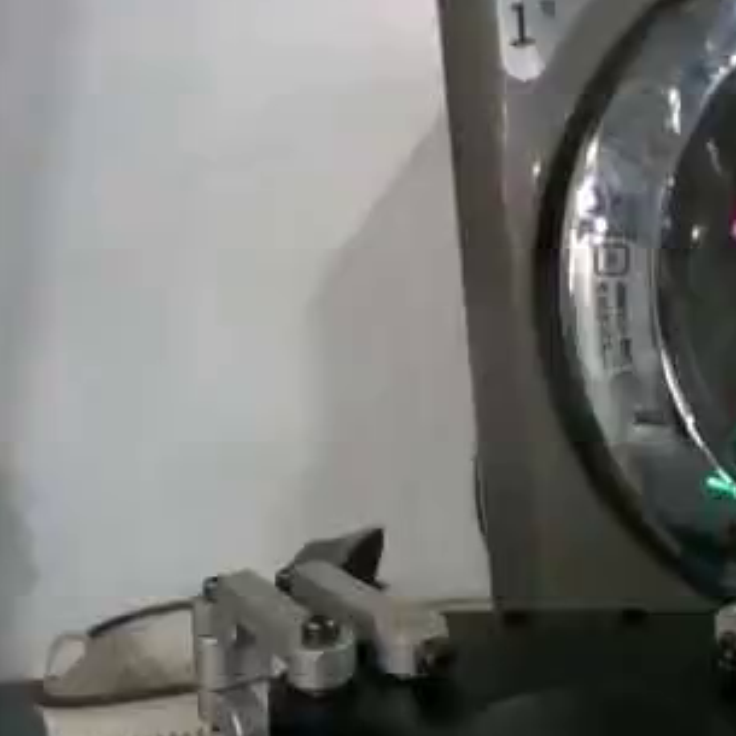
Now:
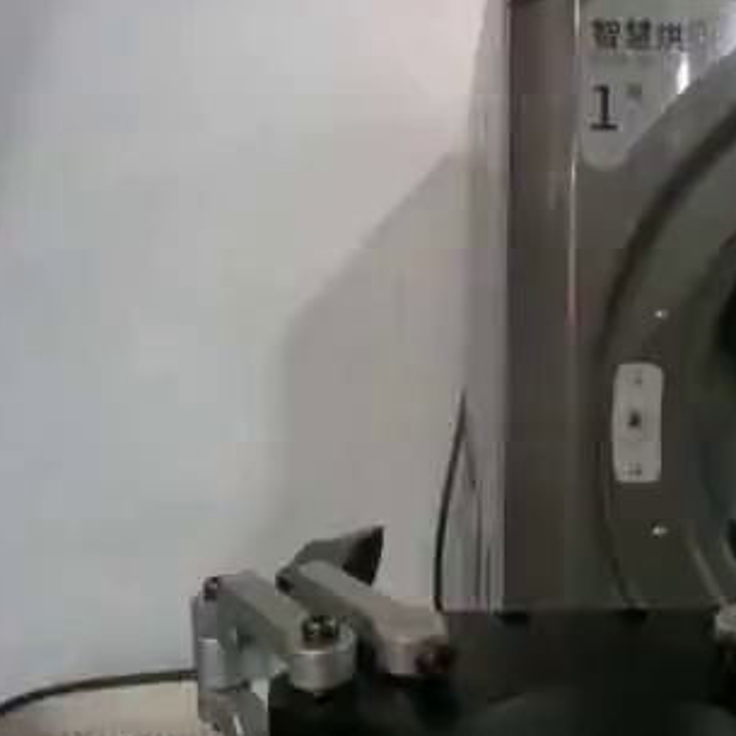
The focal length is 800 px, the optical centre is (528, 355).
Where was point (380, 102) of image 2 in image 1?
[379, 62]
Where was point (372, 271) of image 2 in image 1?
[389, 223]
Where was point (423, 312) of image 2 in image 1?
[441, 256]
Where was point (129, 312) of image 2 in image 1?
[175, 285]
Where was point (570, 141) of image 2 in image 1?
[496, 60]
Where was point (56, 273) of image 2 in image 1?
[108, 257]
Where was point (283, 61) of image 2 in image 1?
[286, 35]
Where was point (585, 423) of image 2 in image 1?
[534, 312]
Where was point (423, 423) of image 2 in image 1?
[451, 360]
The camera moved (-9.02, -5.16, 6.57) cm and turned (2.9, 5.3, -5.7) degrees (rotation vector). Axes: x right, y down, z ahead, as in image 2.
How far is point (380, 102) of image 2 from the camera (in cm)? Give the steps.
Match in image 1: (379, 62)
Lens distortion: small
Corrected for the turn = (379, 62) rotated by (-2.9, -5.3, 5.7) degrees = (333, 85)
Disparity in x = 333 - 380 = -47 px
Pixels from centre = 333 - 528 = -195 px
Depth = (focal length * move right - pixels from centre * move ahead) / disparity = (800 * (-9.02) - (-195) * 6.57) / (-47) = (-7216 - (-1281.15)) / (-47) = -5934.85 / (-47) = 126.3 cm
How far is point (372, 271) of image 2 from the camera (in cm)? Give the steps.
Match in image 1: (389, 223)
Lens distortion: small
Corrected for the turn = (389, 223) rotated by (-2.9, -5.3, 5.7) degrees = (325, 245)
Disparity in x = 325 - 372 = -47 px
Pixels from centre = 325 - 528 = -203 px
Depth = (focal length * move right - pixels from centre * move ahead) / disparity = (800 * (-9.02) - (-203) * 6.57) / (-47) = (-7216 - (-1333.71)) / (-47) = -5882.29 / (-47) = 125.2 cm
